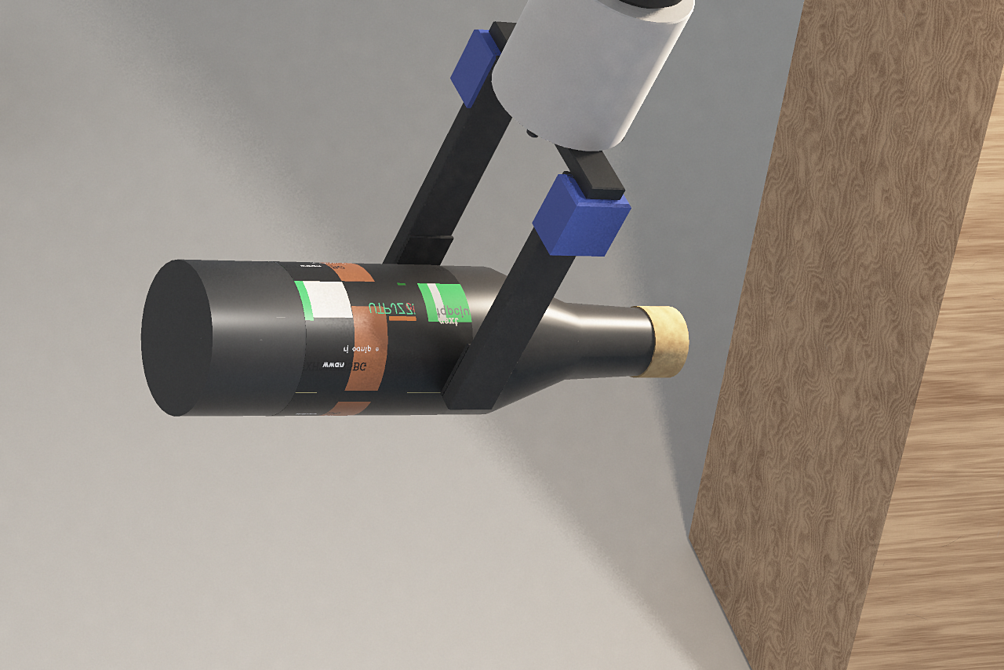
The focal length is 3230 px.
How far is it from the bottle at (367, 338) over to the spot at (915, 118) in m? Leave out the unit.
1.02
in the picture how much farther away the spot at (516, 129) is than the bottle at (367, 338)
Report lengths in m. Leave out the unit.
1.92
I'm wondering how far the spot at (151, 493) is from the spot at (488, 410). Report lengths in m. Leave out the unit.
1.36
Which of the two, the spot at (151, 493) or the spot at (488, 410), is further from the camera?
spot at (151, 493)
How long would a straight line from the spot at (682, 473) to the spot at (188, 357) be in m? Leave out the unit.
1.55
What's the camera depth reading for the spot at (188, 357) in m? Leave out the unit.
1.23
